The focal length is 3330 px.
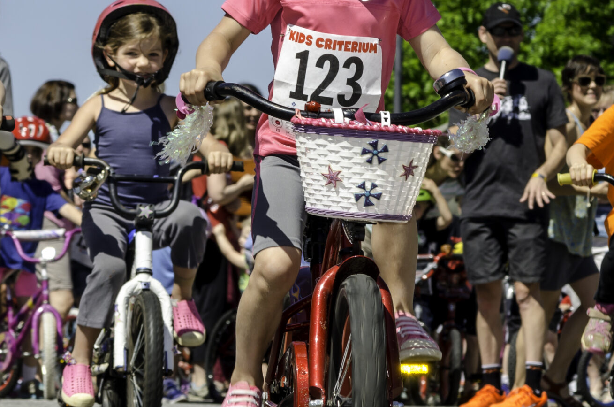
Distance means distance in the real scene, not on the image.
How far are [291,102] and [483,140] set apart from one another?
25.7 inches

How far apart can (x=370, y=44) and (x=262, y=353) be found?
1014 mm

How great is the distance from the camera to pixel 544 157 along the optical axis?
71.2ft

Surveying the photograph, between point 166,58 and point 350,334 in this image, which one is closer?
point 350,334

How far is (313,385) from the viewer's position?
350 inches

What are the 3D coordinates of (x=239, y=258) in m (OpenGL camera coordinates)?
(-0.49, -0.40, -24.15)

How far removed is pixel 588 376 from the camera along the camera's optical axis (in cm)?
2317

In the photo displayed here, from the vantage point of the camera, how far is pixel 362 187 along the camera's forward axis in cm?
856

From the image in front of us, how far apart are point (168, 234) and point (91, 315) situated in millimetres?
569

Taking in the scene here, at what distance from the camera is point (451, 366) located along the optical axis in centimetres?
2389

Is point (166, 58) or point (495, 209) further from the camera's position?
point (495, 209)

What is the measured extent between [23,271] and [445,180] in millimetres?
3369

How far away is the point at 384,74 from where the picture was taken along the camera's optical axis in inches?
393

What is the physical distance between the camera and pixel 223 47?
9928mm

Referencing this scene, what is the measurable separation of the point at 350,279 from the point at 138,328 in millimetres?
5710

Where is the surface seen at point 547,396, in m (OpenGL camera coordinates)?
(1.52, -1.23, -21.20)

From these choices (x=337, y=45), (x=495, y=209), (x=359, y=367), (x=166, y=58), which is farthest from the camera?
(x=495, y=209)

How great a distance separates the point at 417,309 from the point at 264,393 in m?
14.0

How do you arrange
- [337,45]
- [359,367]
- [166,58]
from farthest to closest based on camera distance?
1. [166,58]
2. [337,45]
3. [359,367]

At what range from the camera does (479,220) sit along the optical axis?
21410mm

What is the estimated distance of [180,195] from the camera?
49.4 ft

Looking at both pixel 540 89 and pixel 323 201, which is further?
pixel 540 89

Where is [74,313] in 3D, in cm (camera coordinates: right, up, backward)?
(-173, -82, -2481)
